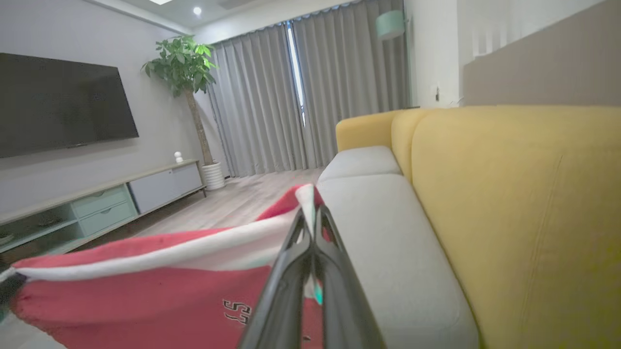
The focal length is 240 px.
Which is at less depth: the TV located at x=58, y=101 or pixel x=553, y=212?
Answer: pixel x=553, y=212
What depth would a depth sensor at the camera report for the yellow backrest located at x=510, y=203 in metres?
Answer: around 0.4 m
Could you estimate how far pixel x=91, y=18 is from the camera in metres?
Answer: around 2.2 m
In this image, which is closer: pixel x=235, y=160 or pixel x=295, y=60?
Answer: pixel x=295, y=60
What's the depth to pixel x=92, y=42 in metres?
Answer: around 2.2 m
